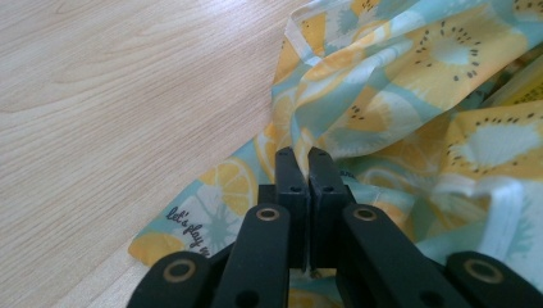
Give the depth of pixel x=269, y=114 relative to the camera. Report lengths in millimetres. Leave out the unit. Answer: 153
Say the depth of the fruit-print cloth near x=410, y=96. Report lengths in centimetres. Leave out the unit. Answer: 11.9
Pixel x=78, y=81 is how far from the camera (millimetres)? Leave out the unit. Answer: 159
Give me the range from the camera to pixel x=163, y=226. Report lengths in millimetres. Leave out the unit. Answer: 100
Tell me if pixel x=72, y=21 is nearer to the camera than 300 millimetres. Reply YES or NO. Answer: YES
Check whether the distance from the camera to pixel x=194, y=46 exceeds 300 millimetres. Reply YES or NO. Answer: NO
